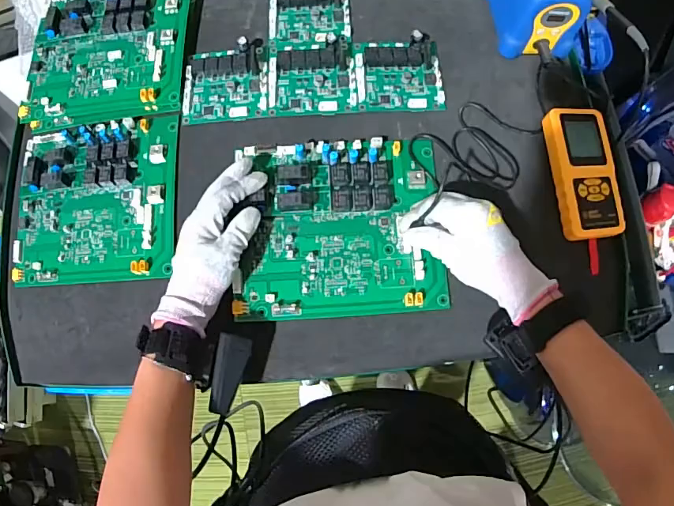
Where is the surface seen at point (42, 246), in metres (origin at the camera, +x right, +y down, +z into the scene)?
(-0.322, -0.004, 0.456)

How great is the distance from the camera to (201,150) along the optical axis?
0.48 meters

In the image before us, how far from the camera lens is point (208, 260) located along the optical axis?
394mm

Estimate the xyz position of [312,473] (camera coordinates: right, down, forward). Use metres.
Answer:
(-0.026, 0.183, 0.377)

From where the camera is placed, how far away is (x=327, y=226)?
46.5 centimetres

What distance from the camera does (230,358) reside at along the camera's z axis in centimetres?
39.4

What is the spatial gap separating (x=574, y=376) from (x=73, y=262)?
47.7 centimetres

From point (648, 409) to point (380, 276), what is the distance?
0.27 metres

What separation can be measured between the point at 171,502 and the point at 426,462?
0.20m

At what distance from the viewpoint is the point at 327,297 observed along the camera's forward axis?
1.477 feet

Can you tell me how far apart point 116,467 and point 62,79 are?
41.2 cm

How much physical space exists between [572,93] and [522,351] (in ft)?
1.03

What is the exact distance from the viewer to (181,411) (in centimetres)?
34.6

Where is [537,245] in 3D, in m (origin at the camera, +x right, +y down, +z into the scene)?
(0.203, -0.006, 0.464)

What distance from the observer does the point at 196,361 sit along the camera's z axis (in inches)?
14.84

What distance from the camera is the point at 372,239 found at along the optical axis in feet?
1.52

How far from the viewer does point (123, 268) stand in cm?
45.0
